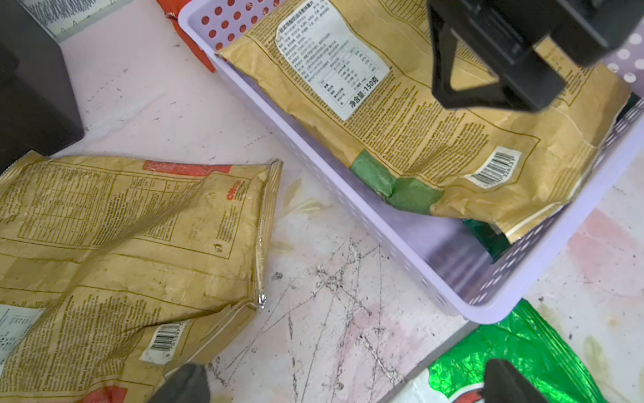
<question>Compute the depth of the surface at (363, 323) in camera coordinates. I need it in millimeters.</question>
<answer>297 millimeters</answer>
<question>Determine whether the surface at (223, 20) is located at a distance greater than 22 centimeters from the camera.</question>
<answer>yes</answer>
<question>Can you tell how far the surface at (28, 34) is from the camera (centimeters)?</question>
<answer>37.1 centimeters</answer>
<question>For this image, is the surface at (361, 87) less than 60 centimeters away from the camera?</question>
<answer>yes</answer>
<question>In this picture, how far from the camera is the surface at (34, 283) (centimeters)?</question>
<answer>32.7 centimeters</answer>
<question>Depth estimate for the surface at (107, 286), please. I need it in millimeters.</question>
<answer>297 millimeters</answer>
